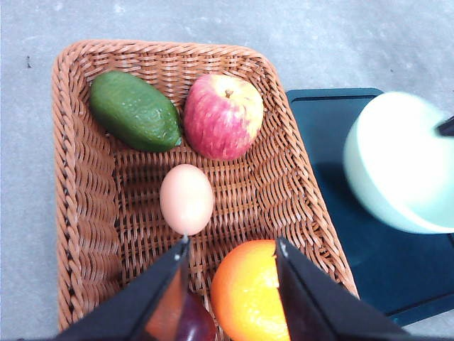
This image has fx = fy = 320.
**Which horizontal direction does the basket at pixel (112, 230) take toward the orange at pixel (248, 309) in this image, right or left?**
right

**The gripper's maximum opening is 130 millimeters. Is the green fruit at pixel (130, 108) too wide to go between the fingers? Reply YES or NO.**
NO.

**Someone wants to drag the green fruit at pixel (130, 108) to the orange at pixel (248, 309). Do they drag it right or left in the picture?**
right

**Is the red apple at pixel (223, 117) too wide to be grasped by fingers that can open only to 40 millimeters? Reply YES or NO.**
YES.

